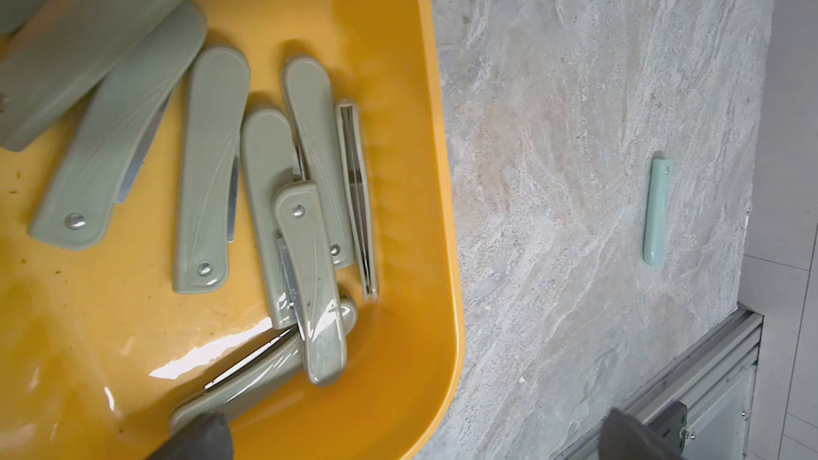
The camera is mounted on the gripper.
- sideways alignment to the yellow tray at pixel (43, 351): left by 14.0 centimetres
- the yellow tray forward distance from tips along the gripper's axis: 4.8 centimetres
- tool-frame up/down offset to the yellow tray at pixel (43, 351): down by 2.6 centimetres
